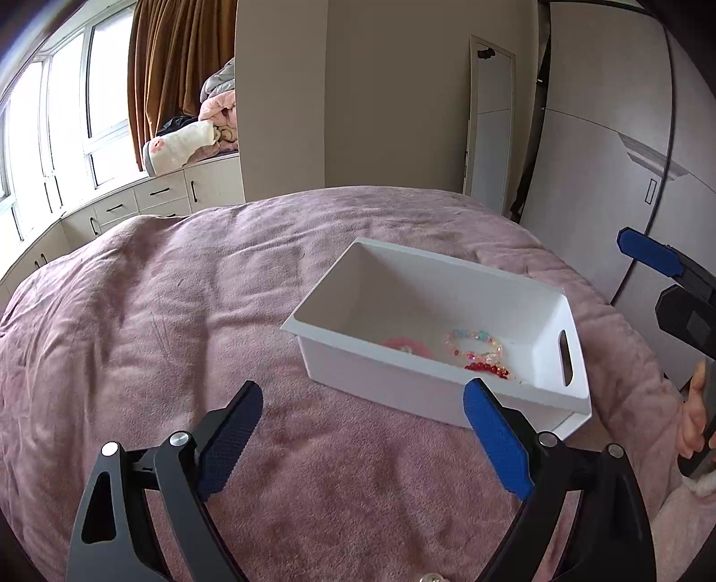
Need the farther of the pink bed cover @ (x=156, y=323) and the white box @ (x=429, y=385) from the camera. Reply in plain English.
Probably the pink bed cover.

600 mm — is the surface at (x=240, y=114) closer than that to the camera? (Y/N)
N

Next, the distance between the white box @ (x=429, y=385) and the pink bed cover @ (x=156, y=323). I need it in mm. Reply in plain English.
roughly 369 mm

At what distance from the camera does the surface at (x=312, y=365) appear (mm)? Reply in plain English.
About 278 mm from the camera.

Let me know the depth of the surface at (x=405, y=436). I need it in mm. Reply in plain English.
Around 255 mm.

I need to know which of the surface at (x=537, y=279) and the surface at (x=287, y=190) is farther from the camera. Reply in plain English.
The surface at (x=287, y=190) sits farther back.

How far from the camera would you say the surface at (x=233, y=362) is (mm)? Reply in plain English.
300 mm, roughly.

